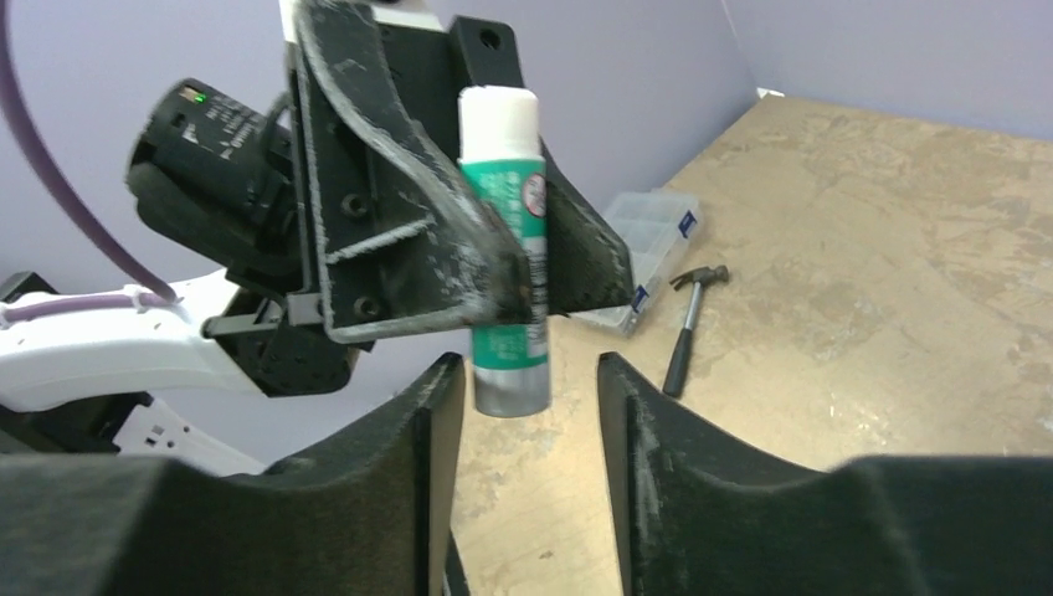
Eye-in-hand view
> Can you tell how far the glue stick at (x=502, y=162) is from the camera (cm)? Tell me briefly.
Estimated at 11.8 centimeters.
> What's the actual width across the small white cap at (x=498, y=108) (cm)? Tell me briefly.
About 1.8 centimeters across.
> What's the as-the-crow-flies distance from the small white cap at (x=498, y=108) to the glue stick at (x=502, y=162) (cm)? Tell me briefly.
Around 1.2 centimeters, point to point.
